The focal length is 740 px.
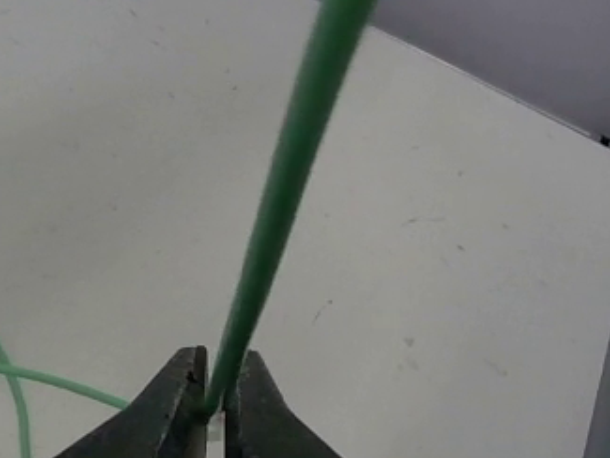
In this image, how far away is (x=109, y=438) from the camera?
9.3cm

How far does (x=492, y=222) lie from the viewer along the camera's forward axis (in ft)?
1.70

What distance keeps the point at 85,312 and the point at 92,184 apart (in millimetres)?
97

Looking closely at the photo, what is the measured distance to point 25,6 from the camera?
1.762 ft

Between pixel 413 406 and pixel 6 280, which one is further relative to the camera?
pixel 413 406

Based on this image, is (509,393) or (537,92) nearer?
(509,393)

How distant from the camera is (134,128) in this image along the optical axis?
471 millimetres

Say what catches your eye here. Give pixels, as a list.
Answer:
- cable [314,109]

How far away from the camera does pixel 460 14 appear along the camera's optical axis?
71.9cm

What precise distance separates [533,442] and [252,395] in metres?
0.31

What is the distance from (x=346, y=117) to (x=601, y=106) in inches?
11.39

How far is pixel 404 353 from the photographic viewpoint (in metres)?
0.40

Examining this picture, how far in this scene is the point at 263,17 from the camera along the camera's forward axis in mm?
634

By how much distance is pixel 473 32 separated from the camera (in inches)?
28.43

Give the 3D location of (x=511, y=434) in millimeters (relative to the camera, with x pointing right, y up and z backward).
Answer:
(106, -106, -382)

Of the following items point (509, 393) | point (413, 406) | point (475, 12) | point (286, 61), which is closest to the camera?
point (413, 406)

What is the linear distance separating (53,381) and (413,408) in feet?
0.58

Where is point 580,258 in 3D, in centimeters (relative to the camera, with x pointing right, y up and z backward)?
(18.8, -2.1, -51.9)
